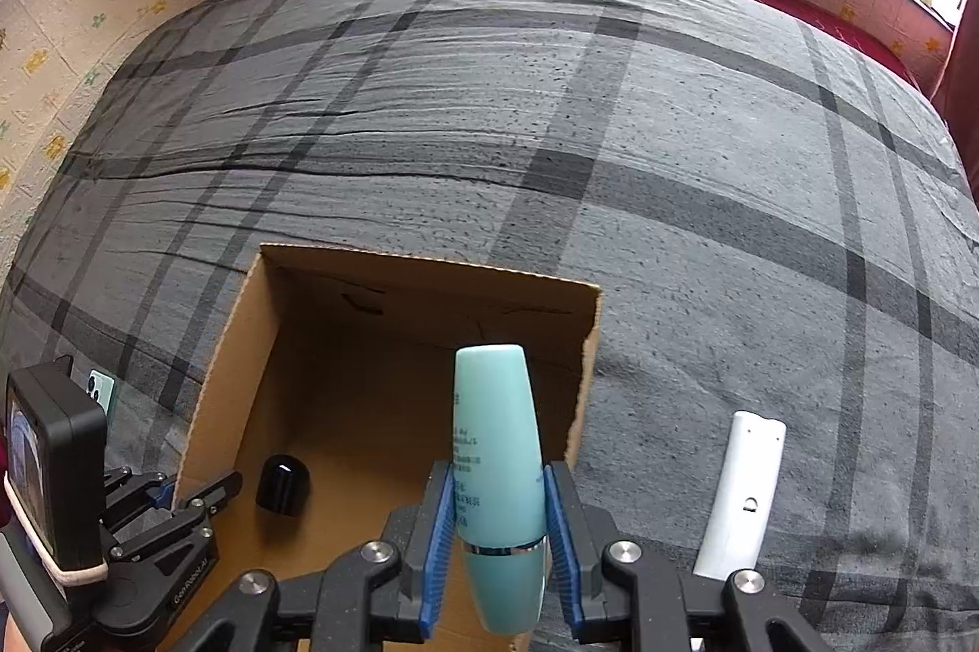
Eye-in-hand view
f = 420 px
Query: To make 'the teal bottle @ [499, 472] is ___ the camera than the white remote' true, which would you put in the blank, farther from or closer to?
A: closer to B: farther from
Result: A
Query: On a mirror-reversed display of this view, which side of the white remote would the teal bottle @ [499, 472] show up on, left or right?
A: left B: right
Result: B
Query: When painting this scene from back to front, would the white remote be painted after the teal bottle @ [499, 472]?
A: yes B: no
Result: B
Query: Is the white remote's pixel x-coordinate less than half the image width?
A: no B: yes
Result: A
